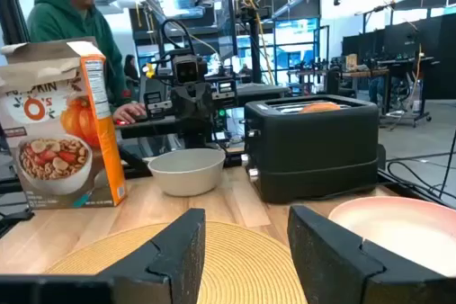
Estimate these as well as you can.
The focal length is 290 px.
Give me a length estimate for the box at (46, 90). (in cm)
31.7

I'm about to grab the box at (46, 90). How wide is it in cm?
19.6

